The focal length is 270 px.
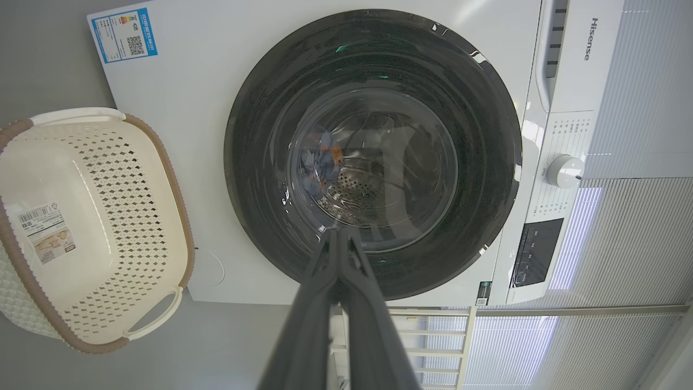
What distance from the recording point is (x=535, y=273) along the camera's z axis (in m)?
0.492

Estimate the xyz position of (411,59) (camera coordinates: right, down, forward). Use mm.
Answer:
(85, -170, 340)

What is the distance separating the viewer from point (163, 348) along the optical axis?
1.699 ft

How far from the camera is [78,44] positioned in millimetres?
368

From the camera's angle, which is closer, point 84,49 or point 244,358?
point 84,49

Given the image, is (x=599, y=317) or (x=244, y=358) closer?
(x=244, y=358)

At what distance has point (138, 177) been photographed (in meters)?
0.394

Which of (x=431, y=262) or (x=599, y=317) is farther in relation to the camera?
(x=599, y=317)

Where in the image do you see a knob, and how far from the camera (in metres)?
(562, 170), 0.393 metres

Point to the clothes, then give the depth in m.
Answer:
(320, 162), 0.532 m

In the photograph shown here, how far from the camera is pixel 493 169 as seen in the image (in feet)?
1.243

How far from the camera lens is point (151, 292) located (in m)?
0.388

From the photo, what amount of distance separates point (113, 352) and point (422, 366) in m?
1.551

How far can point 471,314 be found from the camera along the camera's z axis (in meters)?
1.347

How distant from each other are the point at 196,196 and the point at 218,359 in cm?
53.2

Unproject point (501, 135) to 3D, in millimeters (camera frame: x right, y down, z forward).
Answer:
(213, -74, 356)

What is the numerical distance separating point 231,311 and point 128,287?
0.463 m

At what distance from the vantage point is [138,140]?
1.184 feet

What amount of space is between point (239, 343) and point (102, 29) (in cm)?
86.9
